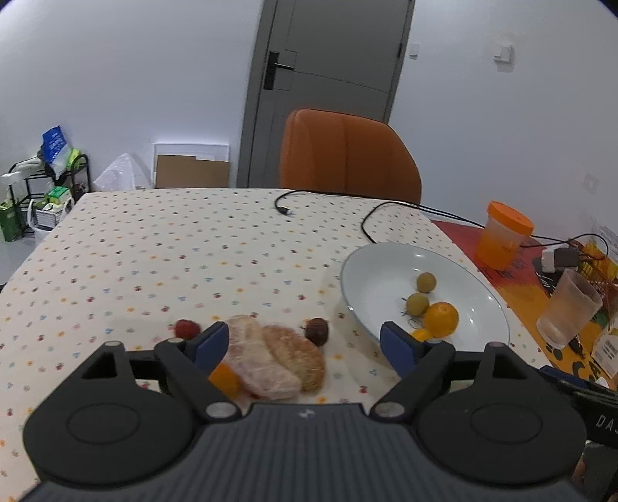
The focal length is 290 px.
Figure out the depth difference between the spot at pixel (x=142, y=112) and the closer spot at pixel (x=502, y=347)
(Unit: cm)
120.4 centimeters farther.
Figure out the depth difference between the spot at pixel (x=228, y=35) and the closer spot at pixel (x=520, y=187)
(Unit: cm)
38.1 centimeters farther.
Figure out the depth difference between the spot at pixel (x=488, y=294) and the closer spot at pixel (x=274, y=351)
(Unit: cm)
8.0 centimeters farther.
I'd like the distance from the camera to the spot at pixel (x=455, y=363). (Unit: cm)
Depth: 8.5 centimeters.
